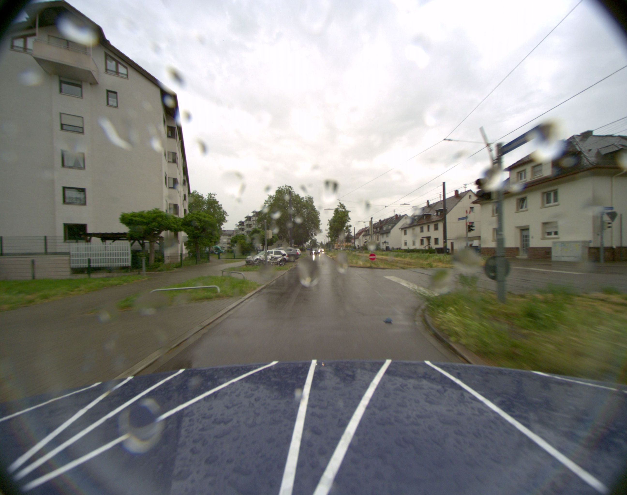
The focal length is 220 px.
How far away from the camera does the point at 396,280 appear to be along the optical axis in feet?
33.2

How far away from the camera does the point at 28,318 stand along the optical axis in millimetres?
5508

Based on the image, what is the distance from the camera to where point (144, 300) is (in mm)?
6603

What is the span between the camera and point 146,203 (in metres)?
18.9

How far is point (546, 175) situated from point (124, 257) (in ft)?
111

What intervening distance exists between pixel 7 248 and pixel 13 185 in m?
4.40

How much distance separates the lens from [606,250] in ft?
53.3

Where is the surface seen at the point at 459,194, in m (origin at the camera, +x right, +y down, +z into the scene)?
(28.04, -10.73, 42.52)

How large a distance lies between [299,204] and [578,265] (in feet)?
180

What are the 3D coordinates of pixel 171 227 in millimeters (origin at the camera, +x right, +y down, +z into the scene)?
(-9659, -1520, 14891)

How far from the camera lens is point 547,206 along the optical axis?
19541 millimetres

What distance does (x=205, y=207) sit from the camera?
2725 inches

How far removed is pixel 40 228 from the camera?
16041mm

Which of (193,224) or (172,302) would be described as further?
(193,224)

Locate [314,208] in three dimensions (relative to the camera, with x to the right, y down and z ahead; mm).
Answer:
(51, -12361, 66487)

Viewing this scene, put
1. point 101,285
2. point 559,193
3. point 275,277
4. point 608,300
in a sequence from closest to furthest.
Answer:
point 608,300 → point 101,285 → point 275,277 → point 559,193

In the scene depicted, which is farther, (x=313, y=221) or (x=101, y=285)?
(x=313, y=221)

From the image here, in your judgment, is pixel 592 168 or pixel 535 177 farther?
pixel 535 177

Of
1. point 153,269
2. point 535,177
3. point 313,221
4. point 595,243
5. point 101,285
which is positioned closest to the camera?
point 101,285

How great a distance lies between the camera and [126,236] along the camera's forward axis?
1518 cm

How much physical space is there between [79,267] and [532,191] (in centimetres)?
3733

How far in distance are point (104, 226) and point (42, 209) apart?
3.61 meters

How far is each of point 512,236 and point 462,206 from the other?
64.1 feet
